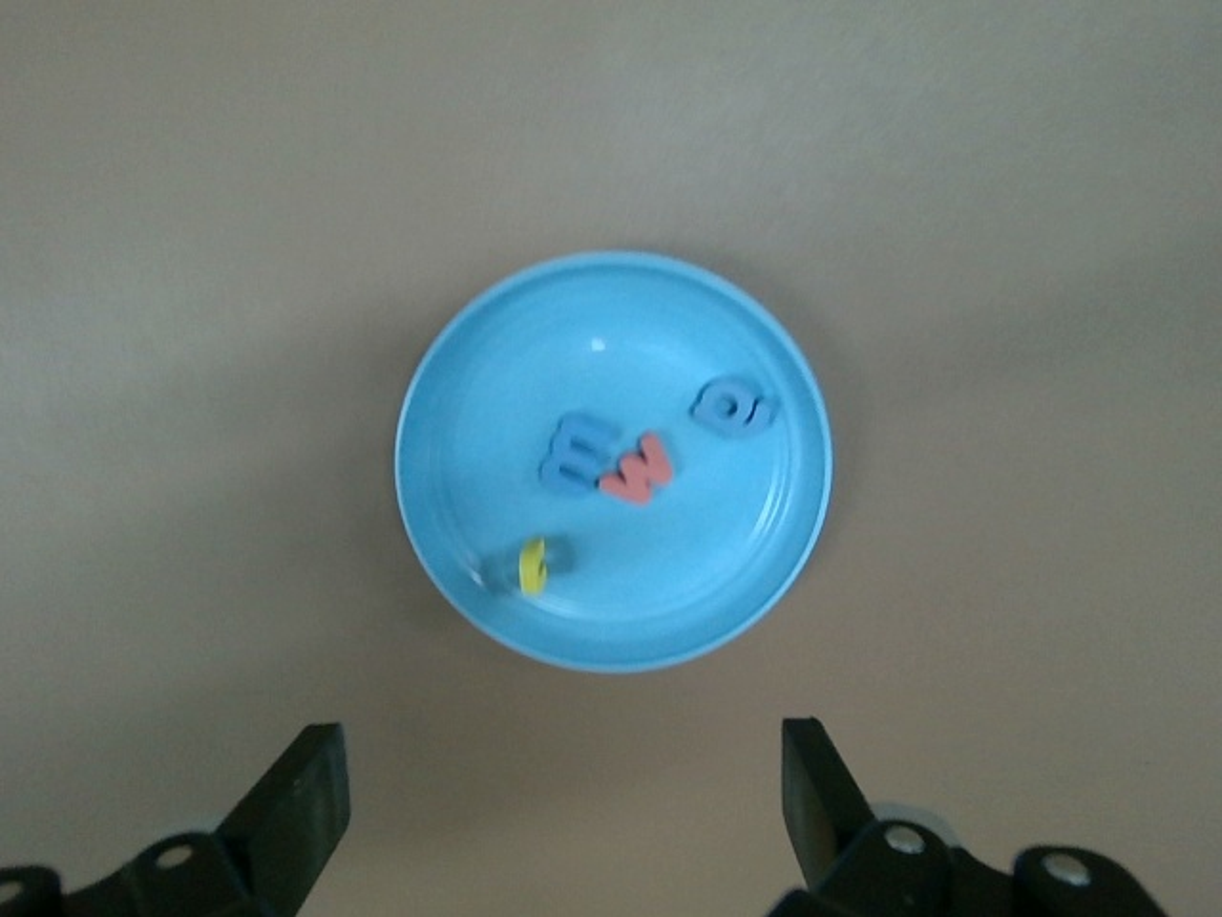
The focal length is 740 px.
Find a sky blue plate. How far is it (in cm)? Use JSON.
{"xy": [631, 352], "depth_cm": 34.1}
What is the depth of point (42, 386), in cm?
34.9
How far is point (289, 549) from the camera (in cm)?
37.3
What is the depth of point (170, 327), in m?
0.341
